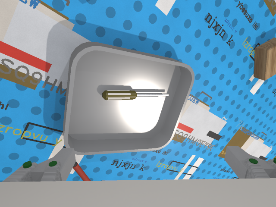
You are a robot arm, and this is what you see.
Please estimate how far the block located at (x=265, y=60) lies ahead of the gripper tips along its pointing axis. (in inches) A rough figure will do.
Roughly 6 inches ahead of the tips.
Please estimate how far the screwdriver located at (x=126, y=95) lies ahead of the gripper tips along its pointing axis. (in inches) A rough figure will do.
Roughly 4 inches ahead of the tips.
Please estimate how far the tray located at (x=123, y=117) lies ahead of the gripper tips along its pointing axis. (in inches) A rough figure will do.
Roughly 4 inches ahead of the tips.
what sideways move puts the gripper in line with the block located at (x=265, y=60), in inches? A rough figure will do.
Probably 7 inches right.
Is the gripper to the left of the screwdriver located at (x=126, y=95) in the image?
nope
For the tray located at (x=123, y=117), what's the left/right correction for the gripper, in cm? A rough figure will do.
That's 3 centimetres left.
